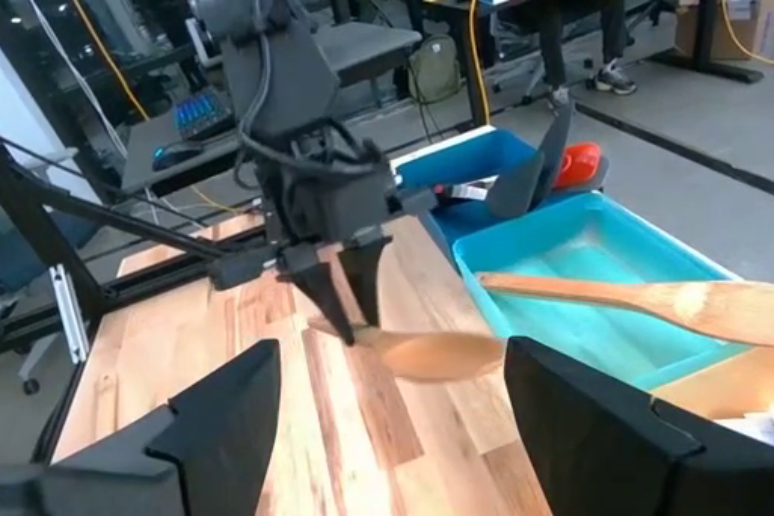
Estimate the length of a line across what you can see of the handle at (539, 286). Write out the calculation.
True size: about 16.8 cm
Endpoints: (478, 280), (637, 297)
Size in pixels = sqrt((637 - 478)^2 + (297 - 280)^2) = 160 px
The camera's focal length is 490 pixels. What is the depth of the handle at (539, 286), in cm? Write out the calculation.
Distance from the camera = focal length * true size / size in pixels = 490 * 16.8 / 160 = 51.5 cm
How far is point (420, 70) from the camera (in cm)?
343.8
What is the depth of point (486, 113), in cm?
243.5
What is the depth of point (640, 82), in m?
2.855
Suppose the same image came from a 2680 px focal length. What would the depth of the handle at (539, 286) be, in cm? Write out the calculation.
Distance from the camera = focal length * true size / size in pixels = 2680 * 16.8 / 160 = 281.4 cm
